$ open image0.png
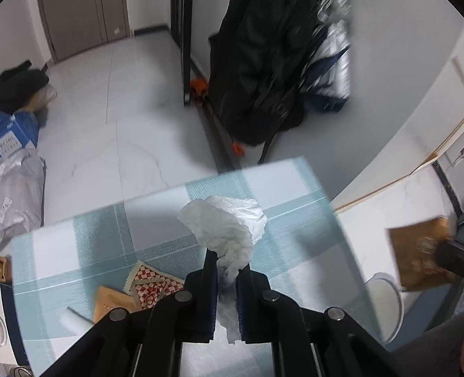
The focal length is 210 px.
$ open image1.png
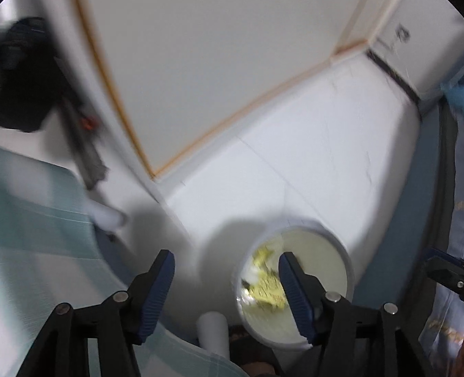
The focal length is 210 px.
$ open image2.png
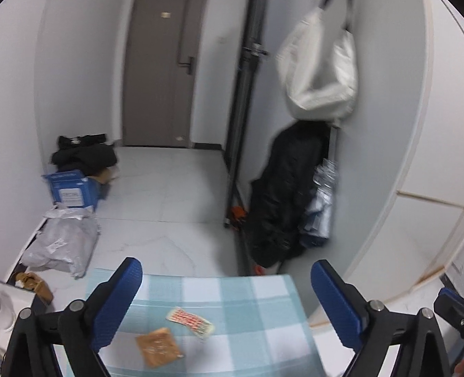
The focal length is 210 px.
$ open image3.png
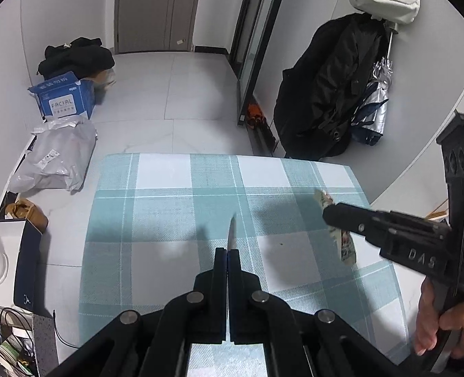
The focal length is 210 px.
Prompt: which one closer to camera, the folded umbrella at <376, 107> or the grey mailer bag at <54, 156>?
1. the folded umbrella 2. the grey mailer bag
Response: 1

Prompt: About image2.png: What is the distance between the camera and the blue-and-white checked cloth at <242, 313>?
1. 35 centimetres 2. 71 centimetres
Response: 1

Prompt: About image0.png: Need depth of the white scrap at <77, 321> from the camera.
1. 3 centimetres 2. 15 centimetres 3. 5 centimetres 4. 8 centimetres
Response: 2

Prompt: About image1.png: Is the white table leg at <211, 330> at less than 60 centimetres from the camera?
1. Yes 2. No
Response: 1

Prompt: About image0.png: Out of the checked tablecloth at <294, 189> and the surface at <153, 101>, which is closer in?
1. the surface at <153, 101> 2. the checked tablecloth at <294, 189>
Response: 2

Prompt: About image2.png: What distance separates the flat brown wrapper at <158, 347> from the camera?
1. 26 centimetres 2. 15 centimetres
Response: 1

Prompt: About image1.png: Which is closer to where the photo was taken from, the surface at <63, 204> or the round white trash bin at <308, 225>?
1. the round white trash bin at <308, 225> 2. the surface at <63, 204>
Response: 2

